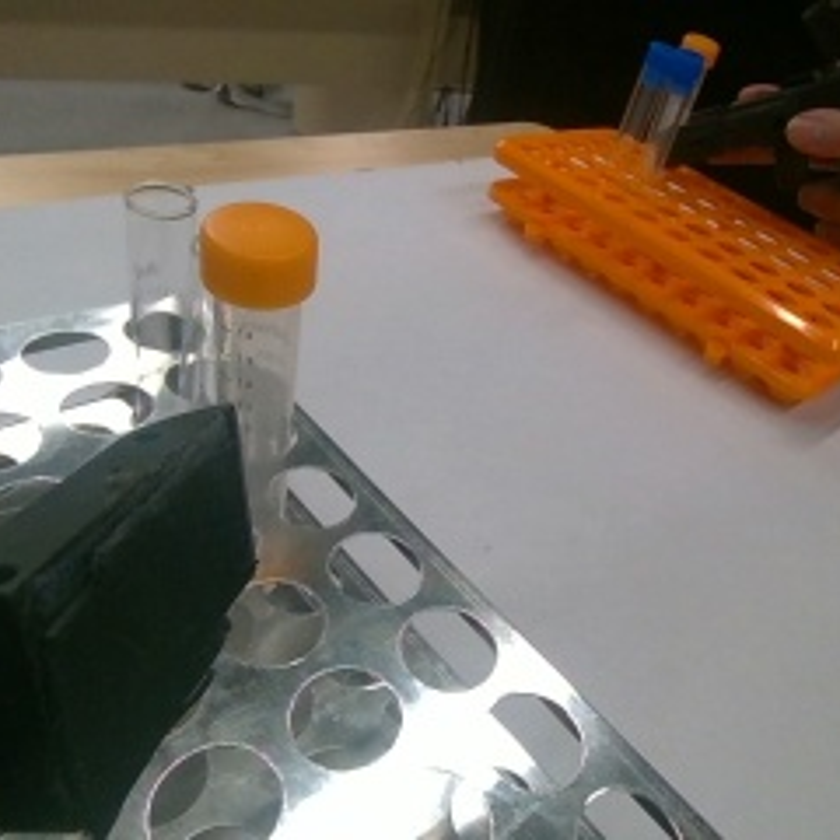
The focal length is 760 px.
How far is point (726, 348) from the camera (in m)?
0.391
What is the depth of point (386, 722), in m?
0.131
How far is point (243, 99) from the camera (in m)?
2.306
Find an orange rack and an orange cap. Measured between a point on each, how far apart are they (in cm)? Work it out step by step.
Orange rack: at (789, 313), depth ~ 36.9 cm
Orange cap: at (260, 239), depth ~ 13.9 cm
Difference across the image ~ 17.5 cm
Depth difference = 36.9 - 13.9 = 23.0 cm
Total distance = sqrt(difference across the image**2 + depth difference**2) = sqrt(17.5**2 + 23.0**2) = 28.9 cm
